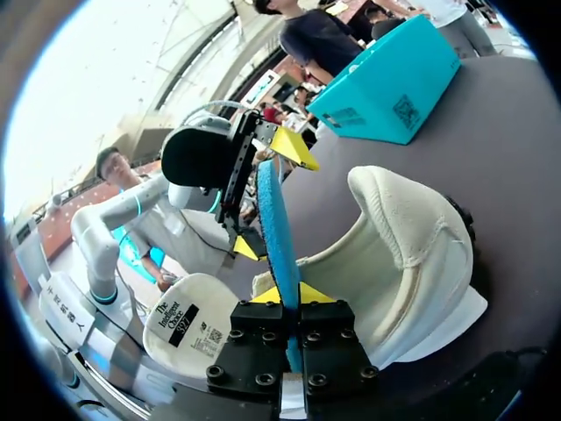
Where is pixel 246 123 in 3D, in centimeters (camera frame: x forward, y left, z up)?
(16.5, 4.7, 9.3)

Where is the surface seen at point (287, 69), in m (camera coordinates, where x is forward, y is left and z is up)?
(4.889, 0.185, 5.016)

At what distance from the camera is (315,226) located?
35.4cm

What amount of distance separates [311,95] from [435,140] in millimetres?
2853

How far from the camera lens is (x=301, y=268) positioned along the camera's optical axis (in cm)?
12.1

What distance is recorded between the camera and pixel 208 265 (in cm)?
87.8

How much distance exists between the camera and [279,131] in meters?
0.137

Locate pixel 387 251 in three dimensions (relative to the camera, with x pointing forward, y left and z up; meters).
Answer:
(0.108, -0.061, -0.023)

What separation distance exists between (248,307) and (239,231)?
112 millimetres

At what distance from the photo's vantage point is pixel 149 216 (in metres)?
0.755

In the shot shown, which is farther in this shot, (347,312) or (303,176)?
(303,176)

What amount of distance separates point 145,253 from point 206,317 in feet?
3.424

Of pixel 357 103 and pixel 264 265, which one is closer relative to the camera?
pixel 357 103

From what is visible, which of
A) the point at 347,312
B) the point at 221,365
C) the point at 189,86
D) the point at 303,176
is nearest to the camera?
the point at 221,365

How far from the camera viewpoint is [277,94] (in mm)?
5419

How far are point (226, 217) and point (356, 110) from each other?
27.3 cm

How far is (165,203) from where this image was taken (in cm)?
77.1

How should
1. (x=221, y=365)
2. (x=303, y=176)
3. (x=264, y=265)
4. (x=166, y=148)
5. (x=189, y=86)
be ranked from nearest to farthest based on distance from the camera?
(x=221, y=365) → (x=166, y=148) → (x=264, y=265) → (x=303, y=176) → (x=189, y=86)

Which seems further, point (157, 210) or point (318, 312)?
point (157, 210)

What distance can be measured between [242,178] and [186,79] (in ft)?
21.467

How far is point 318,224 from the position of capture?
347 mm

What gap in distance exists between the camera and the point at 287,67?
15.936 ft

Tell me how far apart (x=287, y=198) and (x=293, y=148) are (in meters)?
0.508
